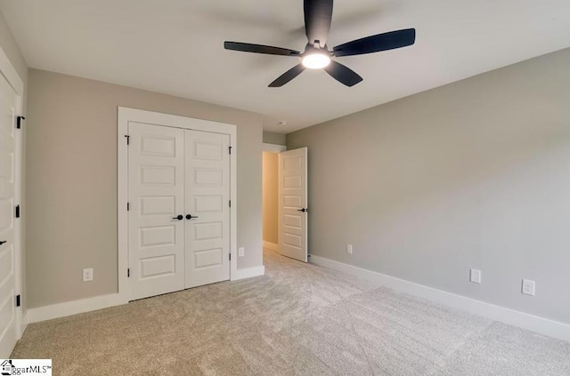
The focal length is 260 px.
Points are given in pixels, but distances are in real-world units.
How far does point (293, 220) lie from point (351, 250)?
130cm

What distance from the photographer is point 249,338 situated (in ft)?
7.33

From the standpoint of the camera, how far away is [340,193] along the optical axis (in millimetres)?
4273

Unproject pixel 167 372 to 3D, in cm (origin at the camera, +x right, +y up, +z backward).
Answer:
(-80, -127, -181)

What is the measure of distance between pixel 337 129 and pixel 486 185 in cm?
224

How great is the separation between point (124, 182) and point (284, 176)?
2.87 m

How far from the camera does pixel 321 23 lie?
1.58 m

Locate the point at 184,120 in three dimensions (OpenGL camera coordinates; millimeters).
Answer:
(-1273, 860, -3359)

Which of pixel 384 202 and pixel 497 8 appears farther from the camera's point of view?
pixel 384 202

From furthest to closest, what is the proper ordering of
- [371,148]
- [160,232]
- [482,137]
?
[371,148] → [160,232] → [482,137]

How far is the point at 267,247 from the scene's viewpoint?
5895mm

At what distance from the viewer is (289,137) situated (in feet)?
17.5

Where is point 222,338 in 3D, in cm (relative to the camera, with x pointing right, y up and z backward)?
(-53, -128, -224)

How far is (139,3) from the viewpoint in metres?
1.71

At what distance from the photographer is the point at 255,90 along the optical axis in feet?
10.2

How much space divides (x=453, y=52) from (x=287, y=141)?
343cm

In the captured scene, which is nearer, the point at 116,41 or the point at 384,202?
the point at 116,41

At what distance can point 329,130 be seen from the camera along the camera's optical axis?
14.6 ft

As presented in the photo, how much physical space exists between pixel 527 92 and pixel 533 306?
6.42 feet

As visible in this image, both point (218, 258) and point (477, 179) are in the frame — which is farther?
point (218, 258)

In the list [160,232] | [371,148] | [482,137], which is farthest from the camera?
[371,148]

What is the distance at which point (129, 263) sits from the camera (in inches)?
118

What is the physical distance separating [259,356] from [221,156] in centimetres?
249
